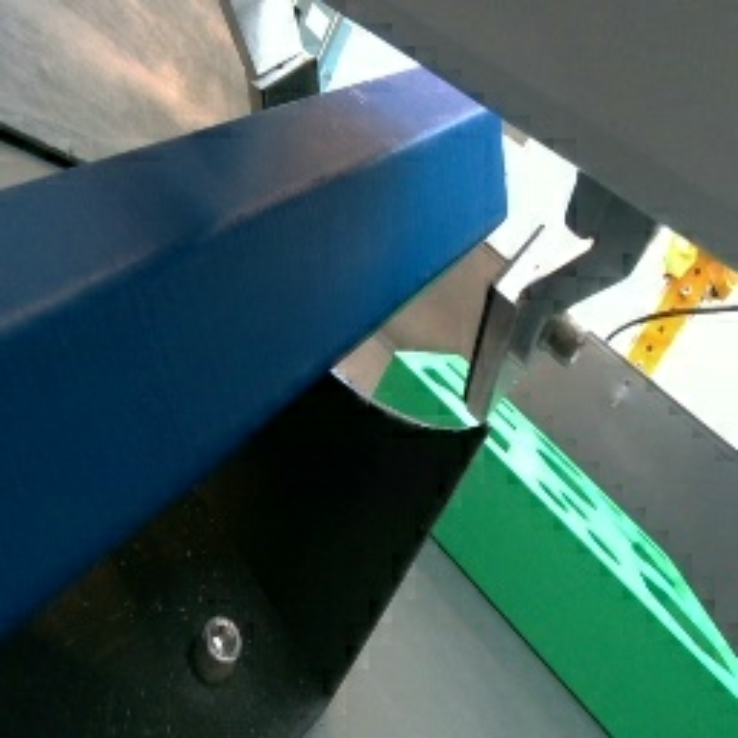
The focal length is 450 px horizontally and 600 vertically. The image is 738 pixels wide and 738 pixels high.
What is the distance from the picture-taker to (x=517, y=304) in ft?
0.372

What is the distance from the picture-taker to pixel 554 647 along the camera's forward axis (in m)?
0.225

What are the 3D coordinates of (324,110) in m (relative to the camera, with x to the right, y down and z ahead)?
(-0.009, -0.047, 0.108)

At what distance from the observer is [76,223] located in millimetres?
67

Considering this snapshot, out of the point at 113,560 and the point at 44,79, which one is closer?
the point at 113,560

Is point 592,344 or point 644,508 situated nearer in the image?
point 644,508

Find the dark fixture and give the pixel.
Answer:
[260, 578]

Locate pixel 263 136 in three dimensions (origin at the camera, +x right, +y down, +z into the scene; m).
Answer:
(-0.020, -0.037, 0.094)

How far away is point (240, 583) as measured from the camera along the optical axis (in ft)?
0.415

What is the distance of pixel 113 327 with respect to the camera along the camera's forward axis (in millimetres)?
60

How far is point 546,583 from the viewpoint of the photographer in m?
0.226

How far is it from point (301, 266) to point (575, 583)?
0.204 m

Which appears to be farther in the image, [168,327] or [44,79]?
[44,79]

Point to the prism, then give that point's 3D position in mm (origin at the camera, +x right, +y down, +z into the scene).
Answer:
(232, 289), at (-21, -10, 73)

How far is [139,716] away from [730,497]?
53.2 centimetres

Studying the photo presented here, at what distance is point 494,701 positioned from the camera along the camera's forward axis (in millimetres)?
177

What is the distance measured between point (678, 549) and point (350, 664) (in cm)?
45.4

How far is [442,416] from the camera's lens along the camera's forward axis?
245mm

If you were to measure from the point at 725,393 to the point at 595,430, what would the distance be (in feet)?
1.511
